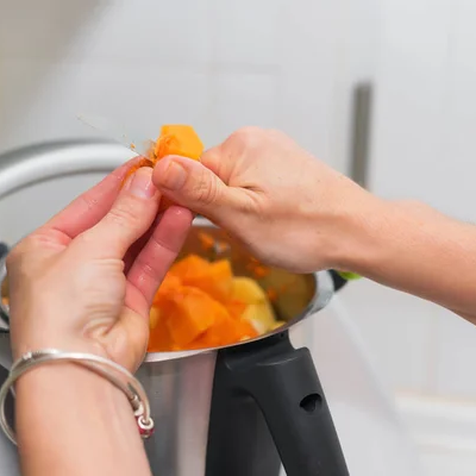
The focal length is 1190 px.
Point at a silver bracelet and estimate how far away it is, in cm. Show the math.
Location: (89, 364)
Edges: (7, 377), (144, 392)
Span in the image = √((144 - 7)² + (392 - 377)²) = 138 px
Physical span ≈ 6.3 cm
Depth = focal length × physical span / span in the image = 1190 × 6.3 / 138 = 54.3 cm
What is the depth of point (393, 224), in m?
0.616
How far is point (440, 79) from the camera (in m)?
0.809
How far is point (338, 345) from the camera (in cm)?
72.7
